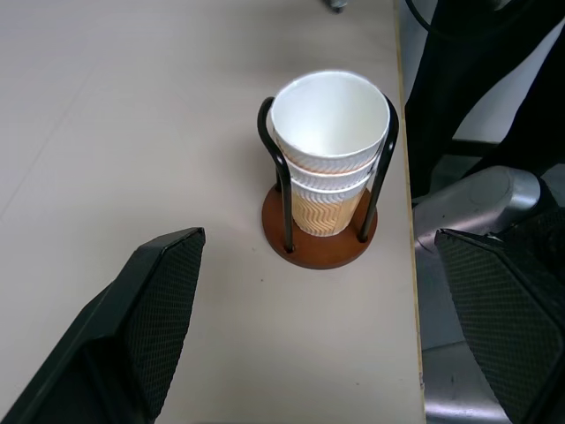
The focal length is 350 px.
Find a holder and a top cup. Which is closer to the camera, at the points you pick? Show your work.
Holder: pixel (306, 251), depth ~ 30.2 cm
Top cup: pixel (330, 115), depth ~ 23.9 cm
Depths: 23.9 < 30.2
Closer to the camera: top cup
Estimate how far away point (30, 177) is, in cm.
37.6
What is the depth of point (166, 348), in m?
0.076
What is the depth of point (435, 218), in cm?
50.9
